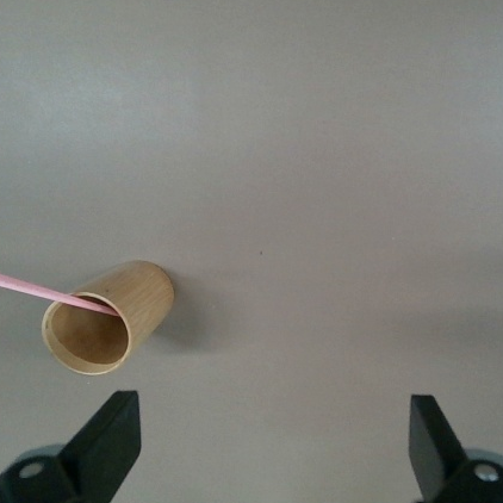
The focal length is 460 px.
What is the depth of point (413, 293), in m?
0.531
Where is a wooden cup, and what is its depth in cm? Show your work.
Pixel: (87, 341)
Edges: (52, 355), (171, 283)
Span in pixels = √((171 - 52)² + (355 - 283)²) = 139 px
True span ≈ 14.0 cm
Depth = focal length · true span / span in pixels = 460 · 14.0 / 139 = 46.3 cm
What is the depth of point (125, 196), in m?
0.518
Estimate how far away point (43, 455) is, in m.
0.111
